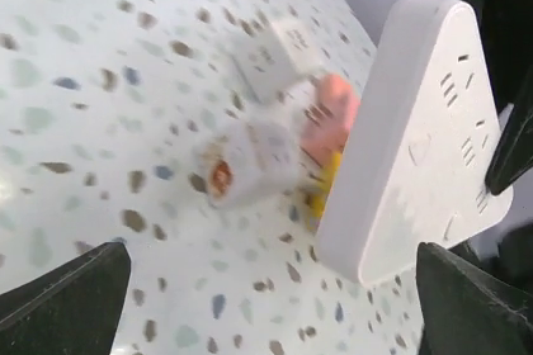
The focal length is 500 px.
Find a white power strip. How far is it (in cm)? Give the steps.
Location: (409, 188)
Opposite edges: (395, 275), (476, 26)
Span in the image = √((476 - 395)² + (275 - 26)²) = 262 px
Physical span ≈ 12.0 cm
Distance = focal length · physical span / span in the image = 500 · 12.0 / 262 = 22.9 cm
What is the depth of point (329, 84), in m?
0.58
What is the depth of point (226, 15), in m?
0.51
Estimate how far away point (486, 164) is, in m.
0.26
